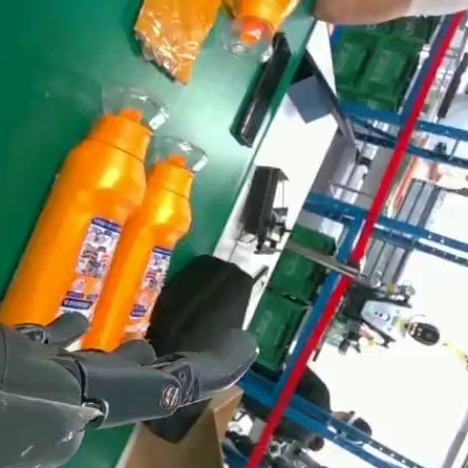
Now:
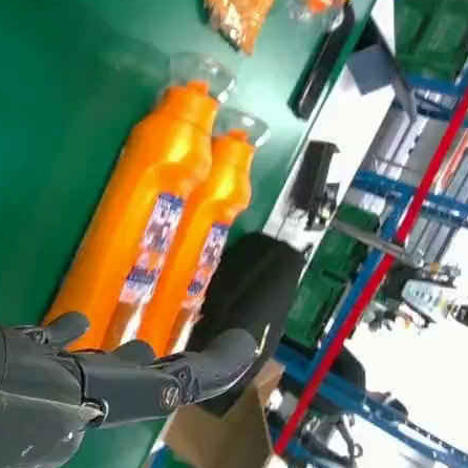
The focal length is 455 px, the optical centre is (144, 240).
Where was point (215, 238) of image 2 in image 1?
[157, 262]
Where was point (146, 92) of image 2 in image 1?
[82, 120]
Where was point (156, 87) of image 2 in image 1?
[91, 115]
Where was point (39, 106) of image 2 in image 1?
out of view
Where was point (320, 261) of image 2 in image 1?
[281, 284]
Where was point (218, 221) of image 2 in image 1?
[159, 246]
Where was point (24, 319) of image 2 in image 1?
out of view
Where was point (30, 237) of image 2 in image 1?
out of view
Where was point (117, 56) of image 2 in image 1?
[48, 84]
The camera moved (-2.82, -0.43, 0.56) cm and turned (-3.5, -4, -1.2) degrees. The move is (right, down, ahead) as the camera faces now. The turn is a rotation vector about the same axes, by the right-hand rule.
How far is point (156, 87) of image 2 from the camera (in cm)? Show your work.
Match in image 1: (91, 115)
Lens distortion: small
Corrected for the turn = (91, 115) rotated by (3.5, 4, 1.2) degrees = (125, 85)
Disparity in x = 125 − 156 = -31 px
Pixels from centre = 125 − 144 = -19 px
Depth = (focal length × move right − pixels from centre × move ahead) ÷ disparity = (455 × (-2.82) − (-19) × 0.56) ÷ (-31) = (-1283.1 − (-10.64)) ÷ (-31) = -1272.46 ÷ (-31) = 41.0 cm
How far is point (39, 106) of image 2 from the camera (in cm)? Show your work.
Match in image 1: out of view, so can't triangulate
Depth ≈ 31.3 cm
